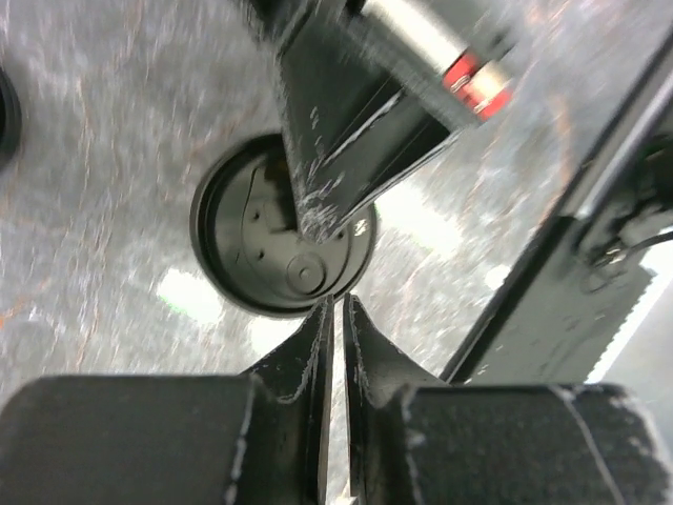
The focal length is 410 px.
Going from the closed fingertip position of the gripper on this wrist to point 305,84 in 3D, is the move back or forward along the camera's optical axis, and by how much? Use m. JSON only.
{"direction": "back", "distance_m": 0.019}

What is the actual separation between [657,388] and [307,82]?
0.48 m

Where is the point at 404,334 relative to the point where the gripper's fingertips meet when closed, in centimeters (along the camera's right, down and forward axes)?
(5.1, 4.5, 18.0)

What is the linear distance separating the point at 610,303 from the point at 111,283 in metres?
0.41

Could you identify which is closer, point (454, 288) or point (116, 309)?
point (116, 309)

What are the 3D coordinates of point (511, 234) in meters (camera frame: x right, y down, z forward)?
(0.138, -0.016, 0.337)

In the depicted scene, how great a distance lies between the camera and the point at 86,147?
24.7cm

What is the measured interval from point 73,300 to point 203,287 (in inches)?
3.16

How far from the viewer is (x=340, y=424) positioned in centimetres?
33.0

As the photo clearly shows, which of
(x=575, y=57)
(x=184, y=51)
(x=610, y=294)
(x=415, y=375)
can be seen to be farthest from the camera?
(x=610, y=294)

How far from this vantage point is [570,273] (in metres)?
0.36

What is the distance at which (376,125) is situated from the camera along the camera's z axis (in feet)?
0.45

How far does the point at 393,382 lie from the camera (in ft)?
0.25

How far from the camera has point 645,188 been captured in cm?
34.6

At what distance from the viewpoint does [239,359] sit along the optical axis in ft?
0.98

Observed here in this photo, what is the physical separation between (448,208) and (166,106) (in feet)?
0.68

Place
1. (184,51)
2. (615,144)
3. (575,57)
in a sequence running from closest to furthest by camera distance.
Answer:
(184,51) < (575,57) < (615,144)

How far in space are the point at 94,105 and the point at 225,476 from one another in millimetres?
273

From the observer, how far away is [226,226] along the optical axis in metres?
0.17

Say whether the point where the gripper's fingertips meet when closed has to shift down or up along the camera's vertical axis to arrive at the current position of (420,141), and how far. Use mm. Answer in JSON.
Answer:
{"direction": "up", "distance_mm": 57}

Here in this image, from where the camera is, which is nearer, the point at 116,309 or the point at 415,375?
the point at 415,375

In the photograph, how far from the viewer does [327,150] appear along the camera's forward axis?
0.15 metres

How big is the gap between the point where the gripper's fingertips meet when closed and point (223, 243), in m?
0.06

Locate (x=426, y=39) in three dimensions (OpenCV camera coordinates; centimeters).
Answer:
(2.2, -5.7, 10.8)

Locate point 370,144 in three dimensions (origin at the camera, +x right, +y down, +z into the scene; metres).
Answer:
(0.010, -0.038, 0.145)

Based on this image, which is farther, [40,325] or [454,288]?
[454,288]

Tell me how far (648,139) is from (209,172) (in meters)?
0.37
